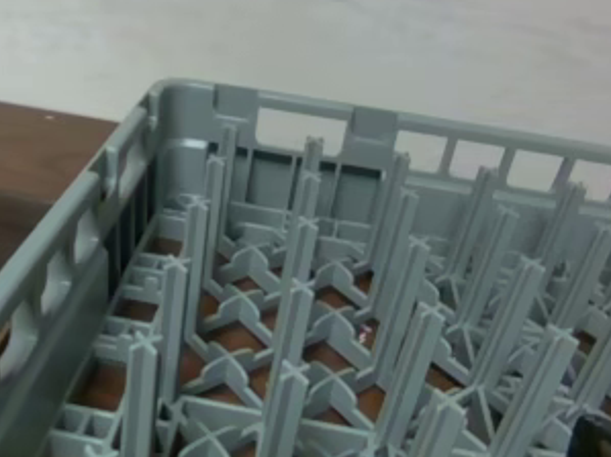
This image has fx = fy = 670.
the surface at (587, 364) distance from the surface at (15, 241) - 34 centimeters
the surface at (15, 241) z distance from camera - 41 centimeters
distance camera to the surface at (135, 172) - 39 centimeters
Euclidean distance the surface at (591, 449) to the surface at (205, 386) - 25 centimeters
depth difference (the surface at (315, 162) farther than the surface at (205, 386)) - 12 centimeters
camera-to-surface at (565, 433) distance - 33 centimeters
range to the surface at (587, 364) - 36 centimeters
